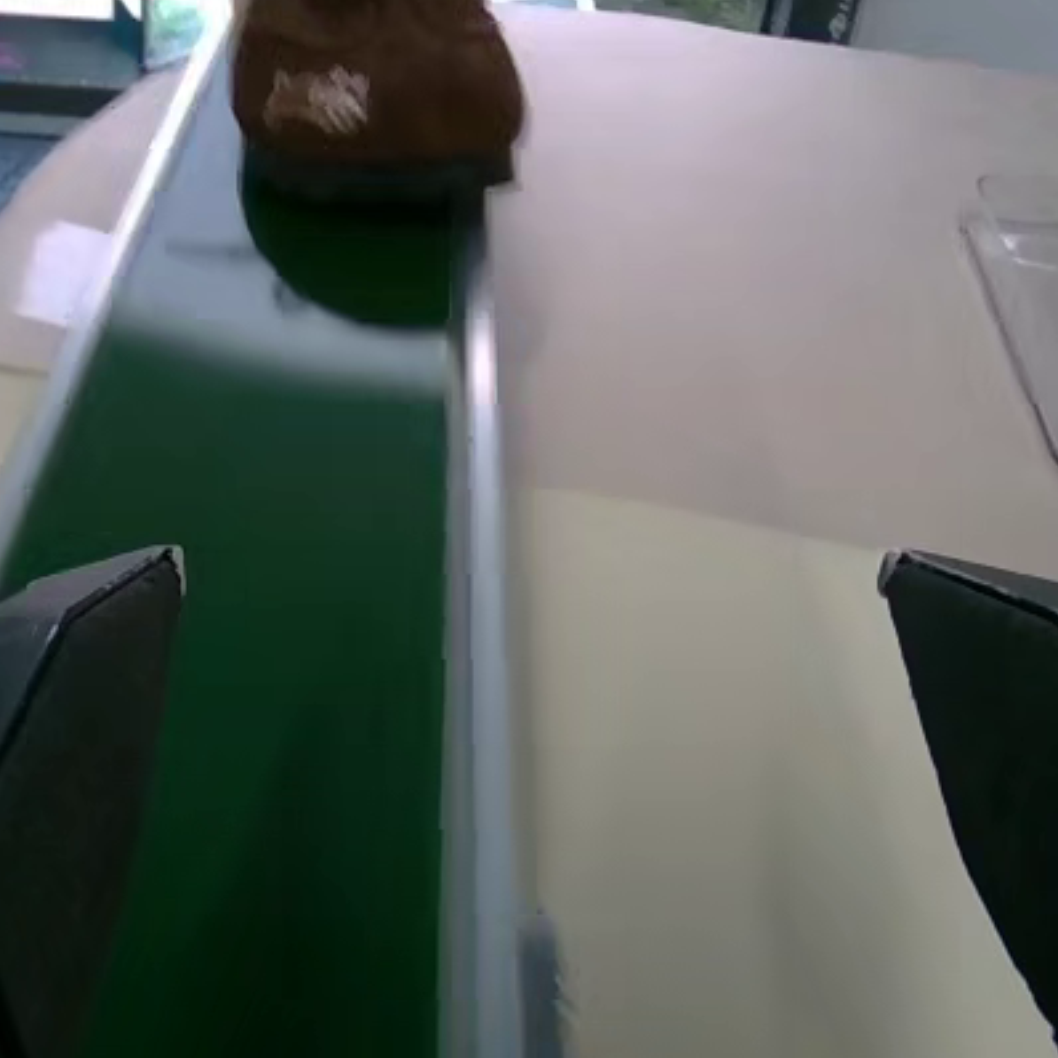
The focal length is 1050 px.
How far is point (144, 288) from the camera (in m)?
0.266
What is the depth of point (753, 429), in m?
0.315
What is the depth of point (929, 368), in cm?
33.7
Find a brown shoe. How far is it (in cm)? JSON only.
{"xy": [378, 91], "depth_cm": 29.2}
